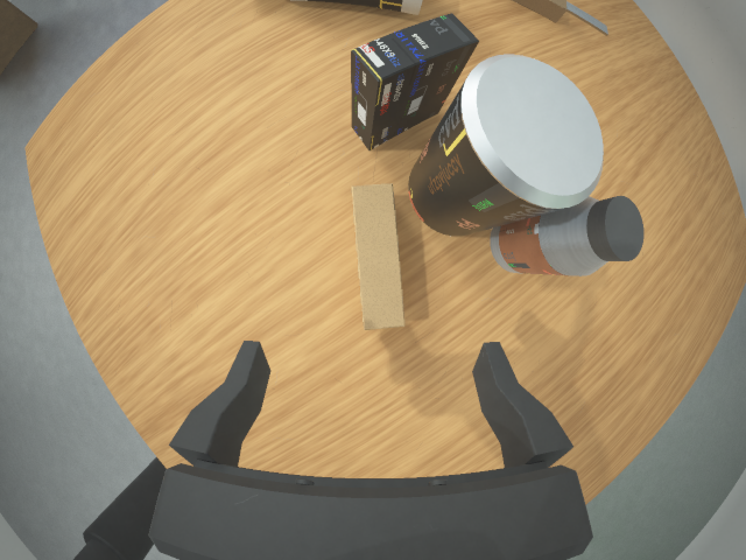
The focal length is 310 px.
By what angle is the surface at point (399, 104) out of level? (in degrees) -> 90 deg
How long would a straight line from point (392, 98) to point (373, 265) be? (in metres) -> 0.09 m
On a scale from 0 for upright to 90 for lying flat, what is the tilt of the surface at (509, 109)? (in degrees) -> 90 deg
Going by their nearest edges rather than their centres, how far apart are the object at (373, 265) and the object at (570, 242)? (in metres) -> 0.07 m
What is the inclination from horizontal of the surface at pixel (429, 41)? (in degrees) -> 0 deg
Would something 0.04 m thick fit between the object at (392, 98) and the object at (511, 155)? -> nope
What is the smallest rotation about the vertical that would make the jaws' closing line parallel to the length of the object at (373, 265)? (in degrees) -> 85 deg
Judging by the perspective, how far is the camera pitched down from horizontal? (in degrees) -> 86 deg
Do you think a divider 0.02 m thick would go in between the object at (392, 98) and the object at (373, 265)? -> yep
